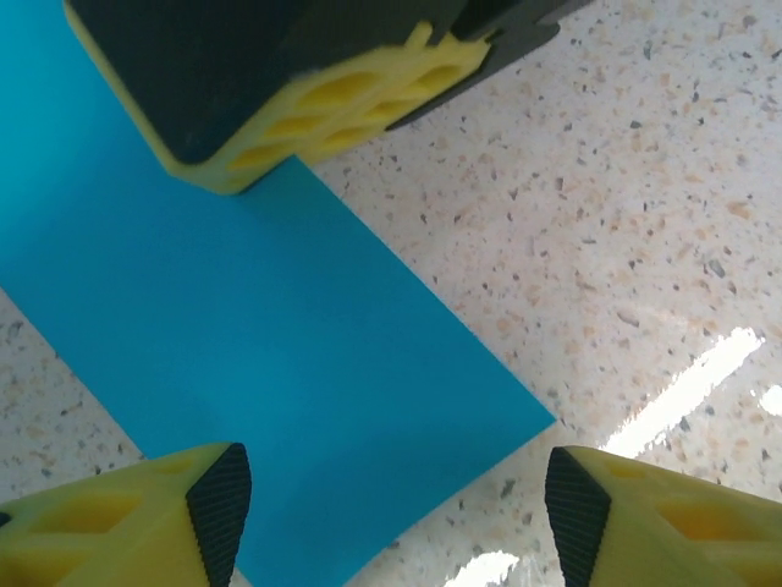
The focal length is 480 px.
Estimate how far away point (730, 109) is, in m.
0.13
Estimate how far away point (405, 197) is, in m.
0.13
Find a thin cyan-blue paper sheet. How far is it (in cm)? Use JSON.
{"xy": [251, 318], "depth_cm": 13.1}
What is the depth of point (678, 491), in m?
0.07
